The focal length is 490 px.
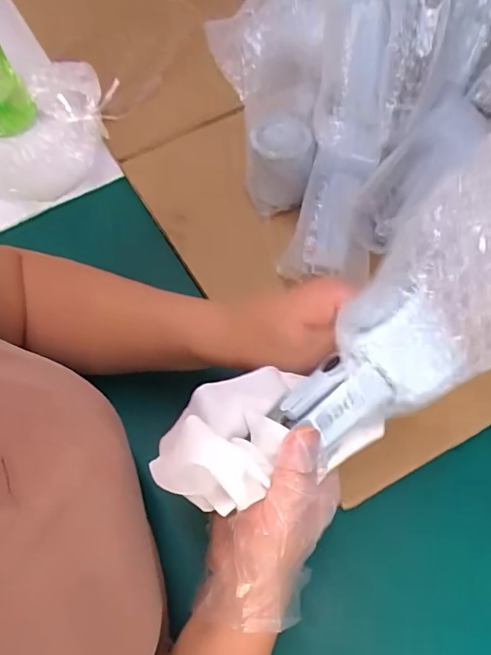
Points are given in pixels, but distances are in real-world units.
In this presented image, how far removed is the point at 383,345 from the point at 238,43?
18.08 inches

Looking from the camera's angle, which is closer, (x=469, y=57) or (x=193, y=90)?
(x=469, y=57)

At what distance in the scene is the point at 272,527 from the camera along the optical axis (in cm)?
26.1

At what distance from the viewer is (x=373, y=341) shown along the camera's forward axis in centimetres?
27.2

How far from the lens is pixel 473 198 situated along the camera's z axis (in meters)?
0.255

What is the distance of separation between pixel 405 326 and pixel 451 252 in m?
0.042

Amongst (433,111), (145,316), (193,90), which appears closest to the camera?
(145,316)

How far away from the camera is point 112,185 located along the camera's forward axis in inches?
22.95

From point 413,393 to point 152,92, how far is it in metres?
0.484

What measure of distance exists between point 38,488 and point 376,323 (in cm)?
20.7

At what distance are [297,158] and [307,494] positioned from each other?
1.027 feet

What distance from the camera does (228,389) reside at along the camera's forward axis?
30.2 centimetres

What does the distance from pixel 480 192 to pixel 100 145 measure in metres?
0.437

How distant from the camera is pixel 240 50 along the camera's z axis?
601 mm

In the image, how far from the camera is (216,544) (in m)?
0.292

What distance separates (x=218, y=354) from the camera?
353 mm

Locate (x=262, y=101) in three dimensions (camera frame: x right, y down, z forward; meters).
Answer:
(0.018, -0.210, 0.538)

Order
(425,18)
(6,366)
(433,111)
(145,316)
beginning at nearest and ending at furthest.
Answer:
(6,366), (145,316), (425,18), (433,111)

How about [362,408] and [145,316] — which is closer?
[362,408]

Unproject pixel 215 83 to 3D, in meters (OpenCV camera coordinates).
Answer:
(-0.031, -0.249, 0.598)

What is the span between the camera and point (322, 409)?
285 millimetres

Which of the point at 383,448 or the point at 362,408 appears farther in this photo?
the point at 383,448

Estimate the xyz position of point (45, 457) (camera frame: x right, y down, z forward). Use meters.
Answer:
(-0.113, 0.076, 0.272)
